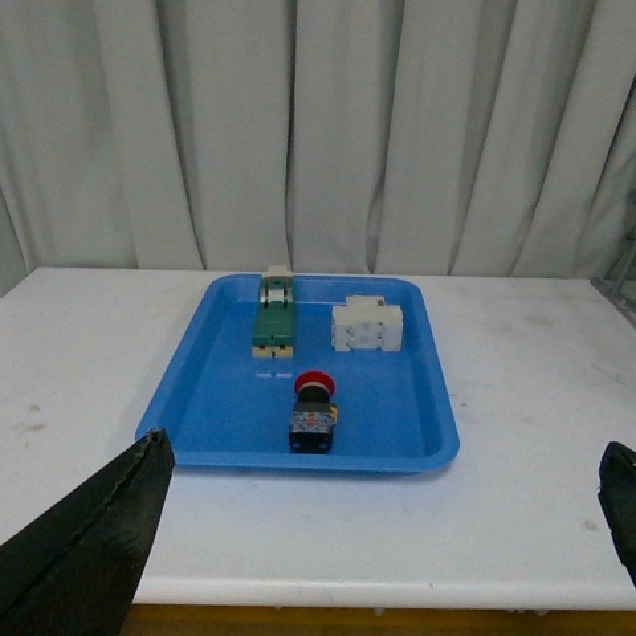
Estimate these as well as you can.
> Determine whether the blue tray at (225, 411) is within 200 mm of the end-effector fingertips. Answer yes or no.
no
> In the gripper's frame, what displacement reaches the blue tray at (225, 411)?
107 mm to the left; 252 mm down; 318 mm forward
